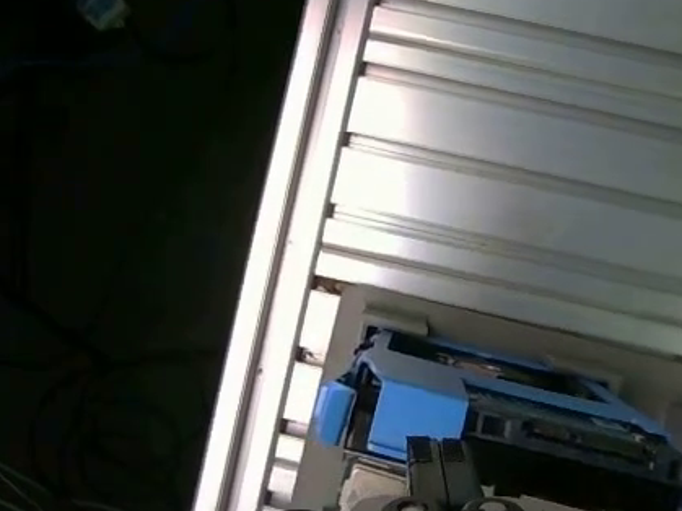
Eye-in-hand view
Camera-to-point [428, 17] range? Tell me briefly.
34.3 cm from the camera.

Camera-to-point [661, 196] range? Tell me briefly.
32.9 cm from the camera.

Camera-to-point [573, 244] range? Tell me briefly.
33.6 cm from the camera.

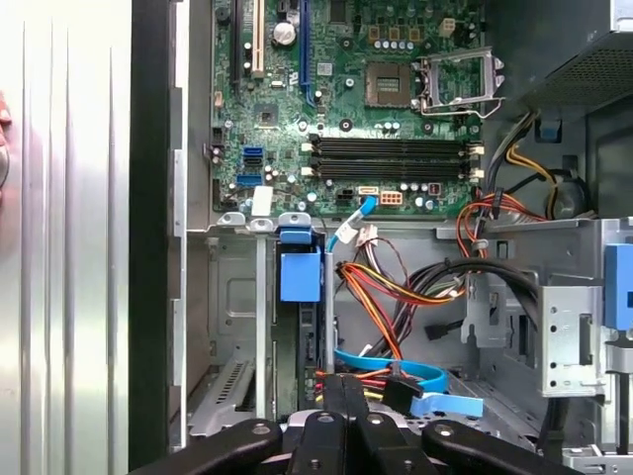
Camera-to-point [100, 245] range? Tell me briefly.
36.7 cm from the camera.

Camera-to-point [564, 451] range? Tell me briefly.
21.7 cm from the camera.

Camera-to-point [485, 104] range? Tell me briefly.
34.7 cm from the camera.

